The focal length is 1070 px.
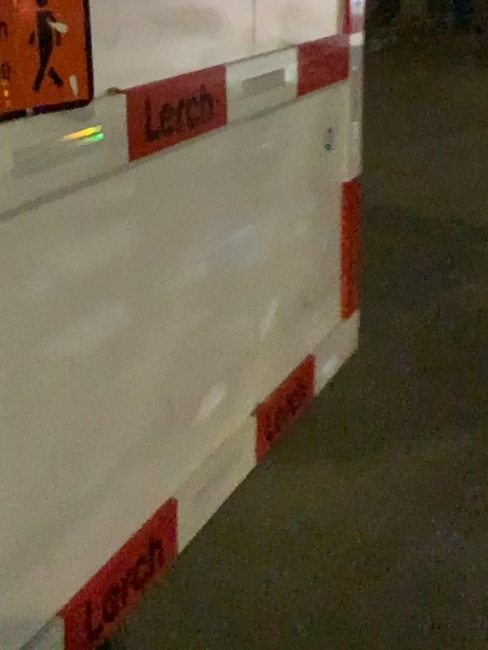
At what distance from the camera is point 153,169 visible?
2346 millimetres

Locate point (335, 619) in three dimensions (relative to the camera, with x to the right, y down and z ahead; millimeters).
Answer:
(198, 633, 2420)

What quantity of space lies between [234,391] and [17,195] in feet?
3.91

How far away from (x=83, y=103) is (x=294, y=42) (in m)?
1.29

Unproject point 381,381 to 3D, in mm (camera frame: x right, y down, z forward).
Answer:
(458, 186, 3640)

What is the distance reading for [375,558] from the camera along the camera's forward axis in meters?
2.64

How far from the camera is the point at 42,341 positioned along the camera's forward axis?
2.00 meters

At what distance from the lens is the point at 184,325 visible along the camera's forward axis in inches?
102

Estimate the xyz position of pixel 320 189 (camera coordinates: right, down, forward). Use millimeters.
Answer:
(248, -437, 3437)

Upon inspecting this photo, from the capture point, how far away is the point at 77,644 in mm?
2240

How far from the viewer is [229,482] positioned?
114 inches

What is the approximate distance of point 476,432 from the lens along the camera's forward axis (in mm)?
3279

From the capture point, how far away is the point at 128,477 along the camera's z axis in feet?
7.85

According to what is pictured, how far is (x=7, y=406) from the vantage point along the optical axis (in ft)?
6.29
